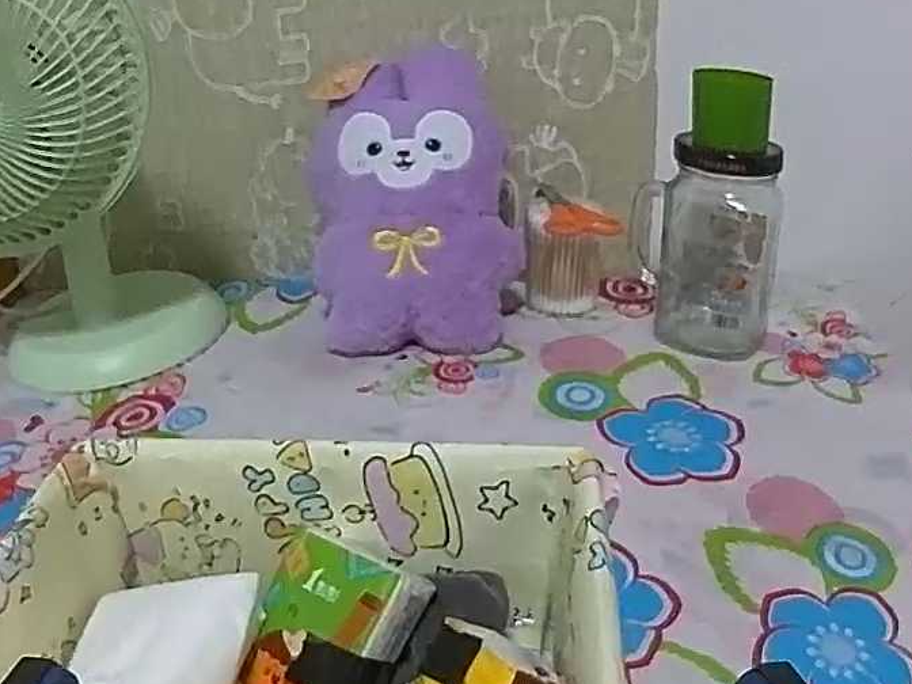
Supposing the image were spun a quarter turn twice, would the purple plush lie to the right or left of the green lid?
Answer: right
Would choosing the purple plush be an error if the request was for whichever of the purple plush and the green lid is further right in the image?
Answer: yes
